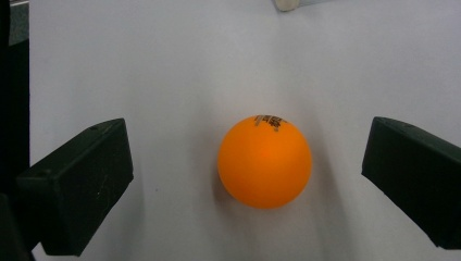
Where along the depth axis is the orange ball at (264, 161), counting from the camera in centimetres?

~9.0 centimeters.

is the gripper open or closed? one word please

open

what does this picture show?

an orange ball with a dark printed mark sits on a pale surface between two black gripper fingers.

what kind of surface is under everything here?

it's a plain, smooth, light grey or whitish surface.

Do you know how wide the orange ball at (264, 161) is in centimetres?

~3.9 centimeters.

